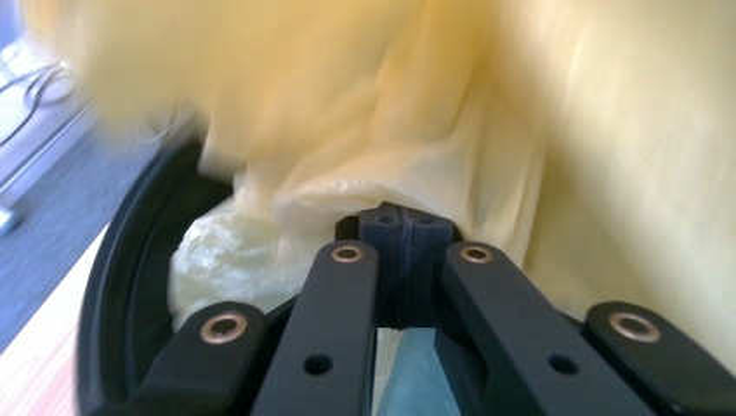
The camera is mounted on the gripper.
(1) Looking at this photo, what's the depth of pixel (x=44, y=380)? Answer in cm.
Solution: Its depth is about 39.0 centimetres.
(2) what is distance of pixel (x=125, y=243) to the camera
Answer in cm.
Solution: About 15.9 centimetres.
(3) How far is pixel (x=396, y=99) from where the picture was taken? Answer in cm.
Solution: I'd estimate 11.8 centimetres.
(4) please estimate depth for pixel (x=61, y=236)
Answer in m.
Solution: I'd say 1.258 metres.
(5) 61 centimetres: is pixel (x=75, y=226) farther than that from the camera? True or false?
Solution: True
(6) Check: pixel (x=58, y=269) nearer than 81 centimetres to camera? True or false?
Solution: False
